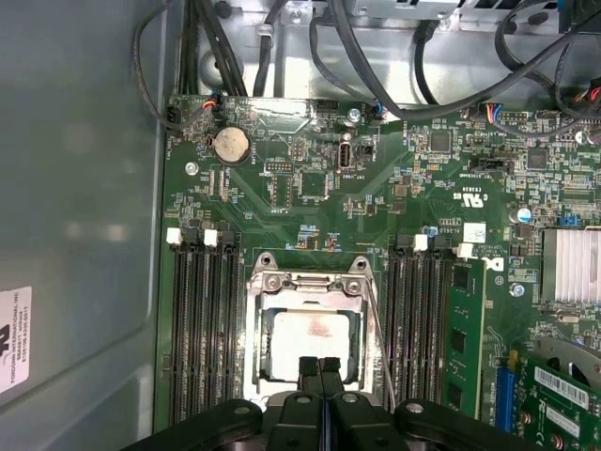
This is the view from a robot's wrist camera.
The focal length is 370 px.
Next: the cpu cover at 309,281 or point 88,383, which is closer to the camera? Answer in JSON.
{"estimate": "point 88,383"}
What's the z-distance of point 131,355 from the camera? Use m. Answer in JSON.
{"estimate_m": 0.193}
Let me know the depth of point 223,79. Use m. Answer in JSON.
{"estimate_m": 0.231}
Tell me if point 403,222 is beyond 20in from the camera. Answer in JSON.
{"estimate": false}
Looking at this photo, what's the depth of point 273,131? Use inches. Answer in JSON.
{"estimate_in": 8.7}
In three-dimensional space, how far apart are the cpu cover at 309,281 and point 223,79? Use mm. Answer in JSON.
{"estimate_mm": 135}
